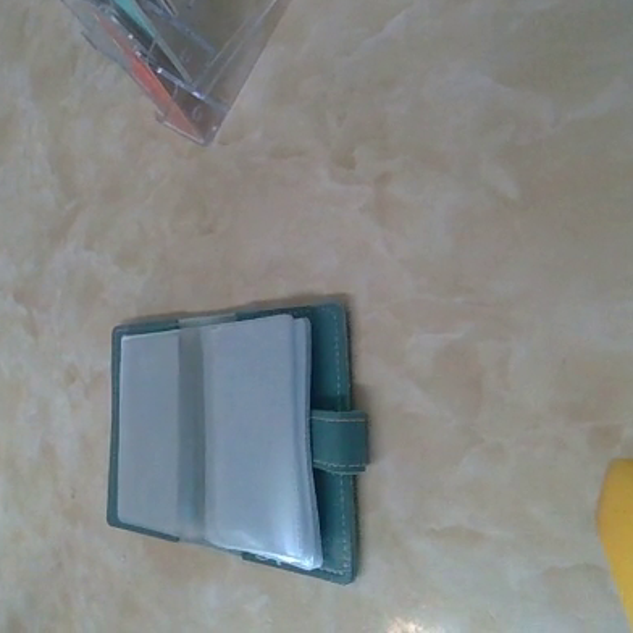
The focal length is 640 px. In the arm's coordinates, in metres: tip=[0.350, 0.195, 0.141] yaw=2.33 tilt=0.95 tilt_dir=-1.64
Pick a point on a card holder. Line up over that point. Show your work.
Card holder: pixel (231, 440)
Going straight down, the gripper lands at: (591, 432)
Gap right in the picture ≈ -0.143 m
Gap up in the picture ≈ -0.010 m
Picture right, in the arm's axes = (cos(yaw), sin(yaw)) = (cos(2.33), sin(2.33)) = (-0.688, 0.725)
Picture up, in the arm's axes = (-sin(yaw), cos(yaw)) = (-0.725, -0.688)
Move = gap right · picture right + gap up · picture up = -0.143 · (-0.688, 0.725) + (-0.010) · (-0.725, -0.688) = (0.106, -0.097) m
Goal = tip + move = (0.350, 0.195) + (0.106, -0.097) = (0.456, 0.098) m
Distance to move = √(0.106² + (-0.097)²) = 0.144 m
Lined up before the move (within 0.02 m)? 0.144 ≥ 0.02, so no
